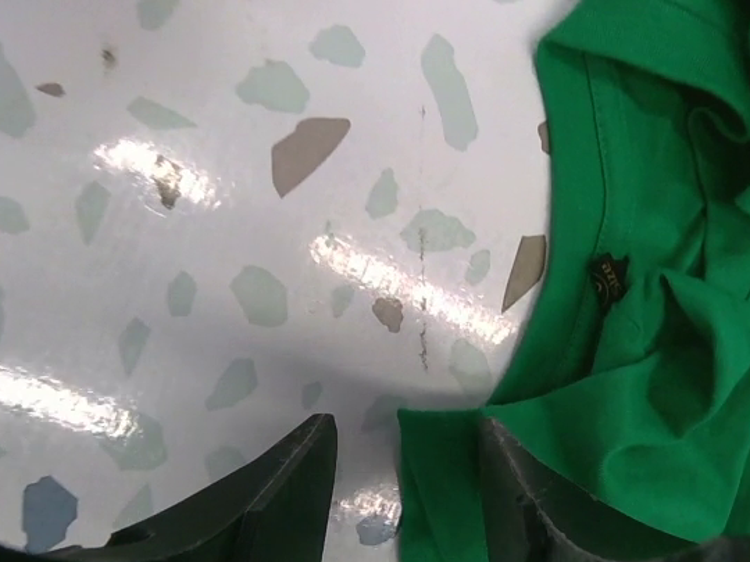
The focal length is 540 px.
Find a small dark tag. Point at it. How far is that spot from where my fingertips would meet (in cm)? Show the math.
Where the fingertips would meet: pixel (405, 427), depth ≈ 14.8 cm
Small dark tag: pixel (607, 269), depth ≈ 17.1 cm
Forward = object depth − fingertip depth = 17.1 − 14.8 = 2.3 cm
Right of the fingertips ≈ 6.3 cm
Down from the fingertips ≈ -4.6 cm
Straight-line distance = √(forward² + right² + down²) = √(2.3² + 6.3² + (-4.6)²) = 8.1 cm
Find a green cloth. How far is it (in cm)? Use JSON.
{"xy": [706, 405], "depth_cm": 14.7}
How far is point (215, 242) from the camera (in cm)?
14.2
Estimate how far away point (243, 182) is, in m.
0.14
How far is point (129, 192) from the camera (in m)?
0.14
